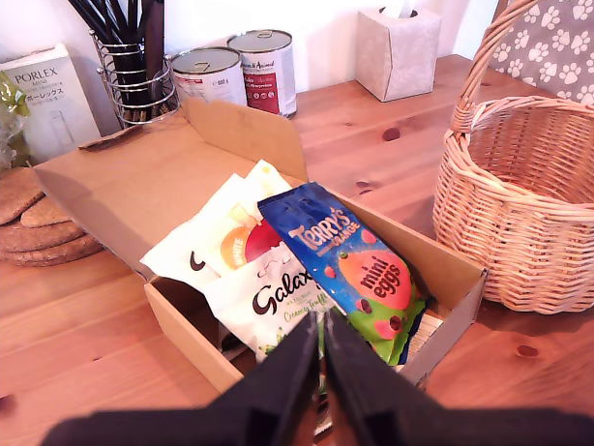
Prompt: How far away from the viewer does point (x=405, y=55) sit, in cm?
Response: 71.5cm

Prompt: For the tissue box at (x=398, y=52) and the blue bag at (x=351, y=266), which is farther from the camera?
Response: the tissue box

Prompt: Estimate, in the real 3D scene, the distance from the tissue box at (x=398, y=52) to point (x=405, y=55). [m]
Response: 0.016m

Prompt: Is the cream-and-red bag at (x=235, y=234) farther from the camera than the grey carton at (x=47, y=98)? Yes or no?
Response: no

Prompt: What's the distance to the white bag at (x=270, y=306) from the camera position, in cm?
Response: 34.3cm

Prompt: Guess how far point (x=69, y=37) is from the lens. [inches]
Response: 23.6in

